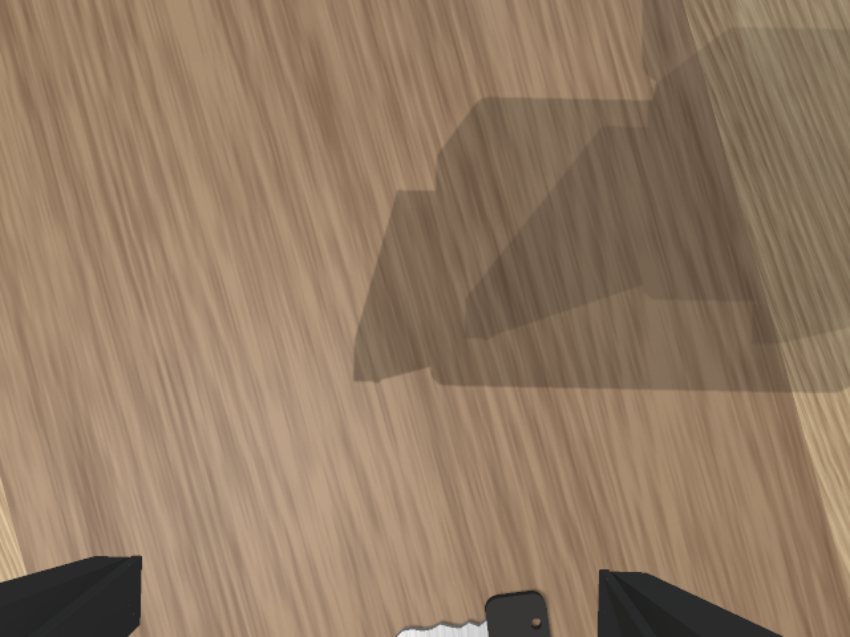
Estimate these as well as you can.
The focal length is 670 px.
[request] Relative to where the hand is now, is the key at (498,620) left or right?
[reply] Right.
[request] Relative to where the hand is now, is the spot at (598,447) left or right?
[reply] Right.
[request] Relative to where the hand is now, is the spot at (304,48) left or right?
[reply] Left.
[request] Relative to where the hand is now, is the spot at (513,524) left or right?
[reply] Right.
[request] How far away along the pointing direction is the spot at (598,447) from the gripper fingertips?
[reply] Approximately 13.2 centimetres.
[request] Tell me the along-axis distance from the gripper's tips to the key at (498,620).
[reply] Approximately 12.8 centimetres.
